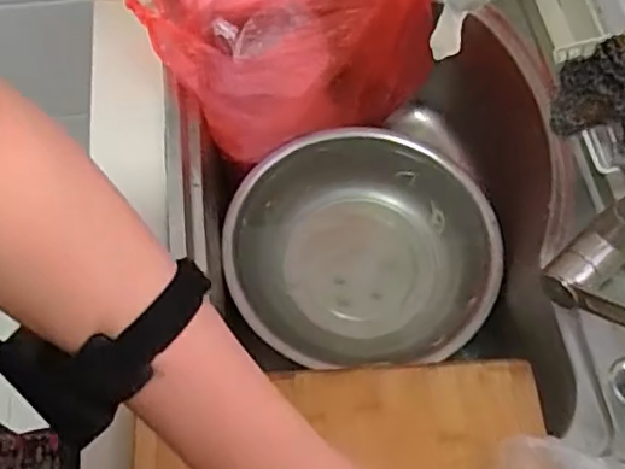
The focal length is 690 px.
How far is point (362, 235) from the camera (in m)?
0.794
